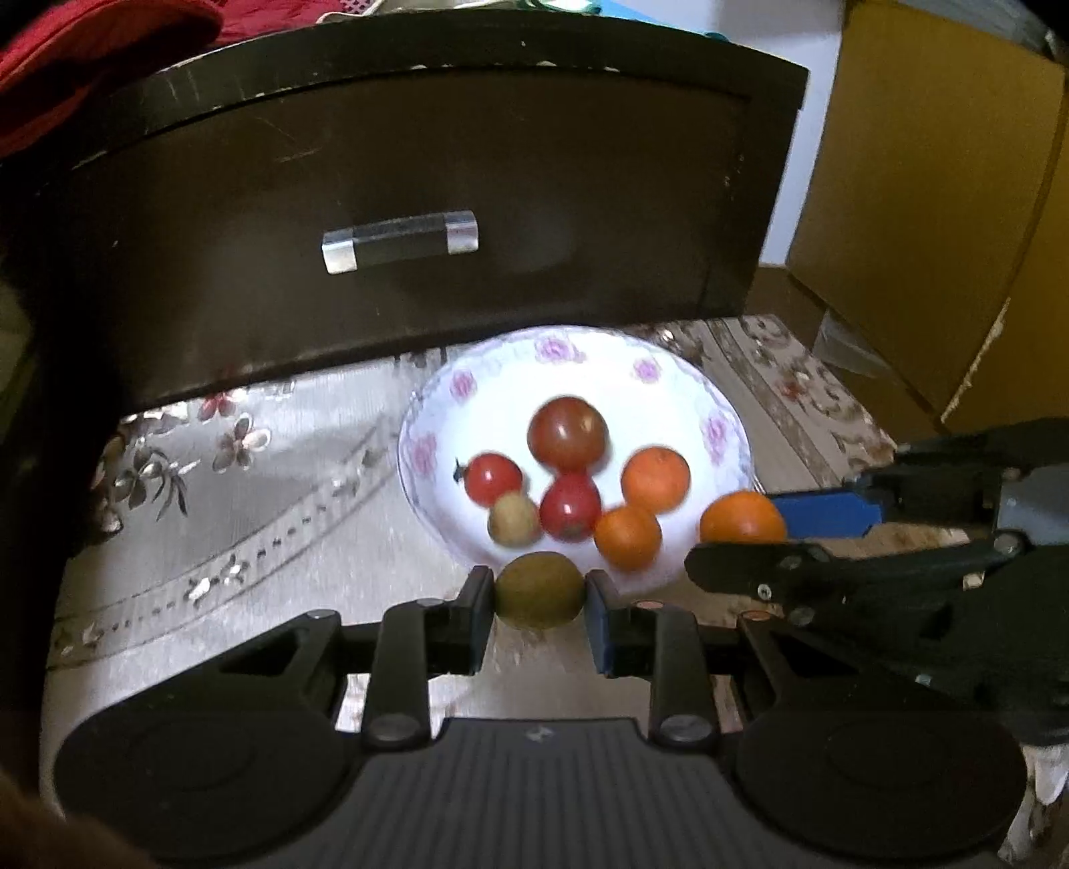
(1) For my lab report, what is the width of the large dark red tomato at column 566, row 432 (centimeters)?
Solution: The large dark red tomato at column 566, row 432: about 3.9 centimeters.
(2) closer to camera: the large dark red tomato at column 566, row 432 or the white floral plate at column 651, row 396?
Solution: The large dark red tomato, I think.
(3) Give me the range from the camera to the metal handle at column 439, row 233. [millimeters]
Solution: About 259 millimeters from the camera.
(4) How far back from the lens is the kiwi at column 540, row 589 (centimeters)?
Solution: Around 14.0 centimeters.
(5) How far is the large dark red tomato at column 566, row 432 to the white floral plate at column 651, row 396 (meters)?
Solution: They're about 0.084 meters apart.
